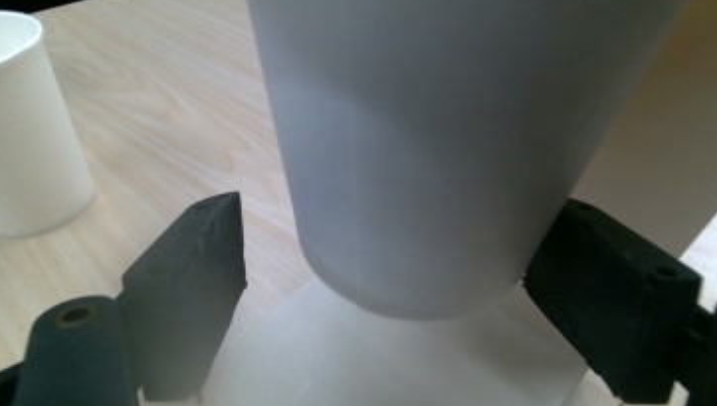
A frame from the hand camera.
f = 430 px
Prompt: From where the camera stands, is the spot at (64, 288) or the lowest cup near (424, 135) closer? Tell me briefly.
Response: The lowest cup near (424, 135) sits closer.

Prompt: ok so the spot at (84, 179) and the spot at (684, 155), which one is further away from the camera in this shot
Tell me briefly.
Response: Looks like the spot at (84, 179).

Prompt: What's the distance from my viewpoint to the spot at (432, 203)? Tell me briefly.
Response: About 6.1cm.

